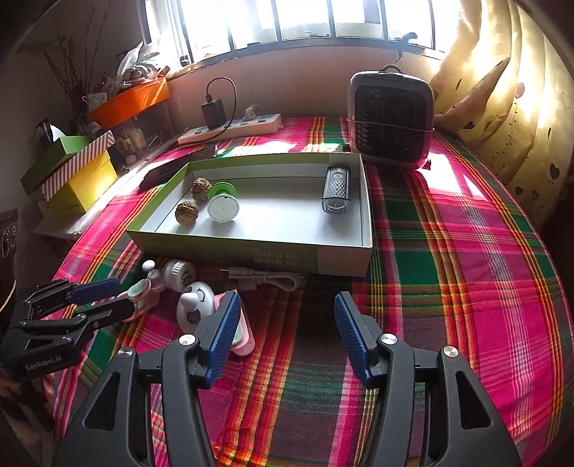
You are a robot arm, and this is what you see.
Input: Which way should the camera turn, right or left, for the panda-face fan to still be visible after whatever is at the centre of the current view has left the frame?
Output: left
Input: Calling sorted(objects, key=lambda o: o.y) on pixel coordinates with y pointing down, which is last, the green-and-white spool or the panda-face fan?
Output: the panda-face fan
